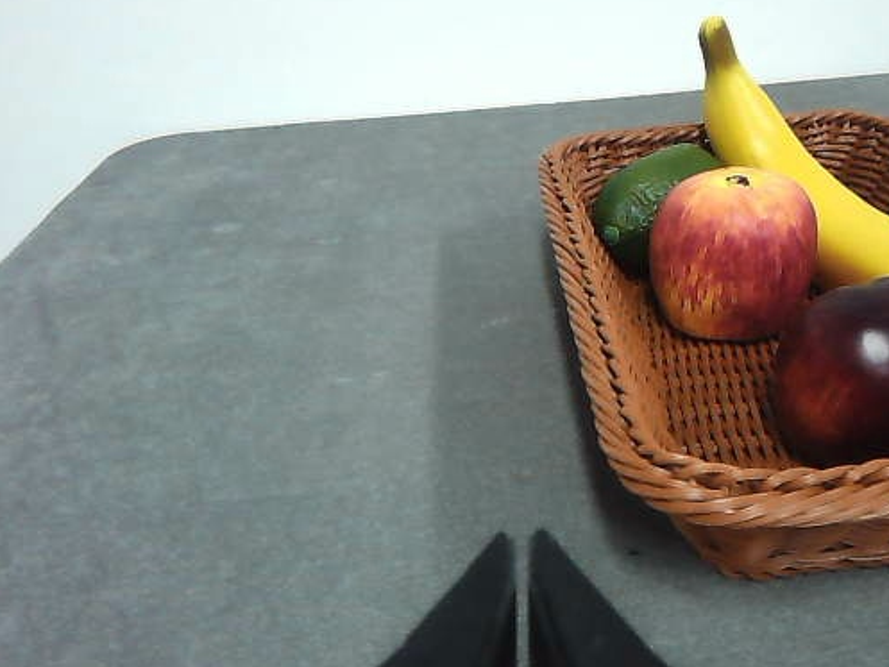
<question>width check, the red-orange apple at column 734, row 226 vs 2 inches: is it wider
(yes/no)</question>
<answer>yes</answer>
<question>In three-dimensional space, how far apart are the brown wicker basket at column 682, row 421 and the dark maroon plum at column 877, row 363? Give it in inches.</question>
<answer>around 3.2 inches</answer>
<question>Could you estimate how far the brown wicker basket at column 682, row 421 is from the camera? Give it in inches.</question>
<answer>around 12.4 inches</answer>
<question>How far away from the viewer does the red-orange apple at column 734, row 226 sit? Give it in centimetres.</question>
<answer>around 31.9 centimetres</answer>
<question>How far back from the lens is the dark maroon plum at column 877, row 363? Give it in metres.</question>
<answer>around 0.256 metres</answer>
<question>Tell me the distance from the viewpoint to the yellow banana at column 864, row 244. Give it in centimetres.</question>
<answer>around 34.7 centimetres</answer>
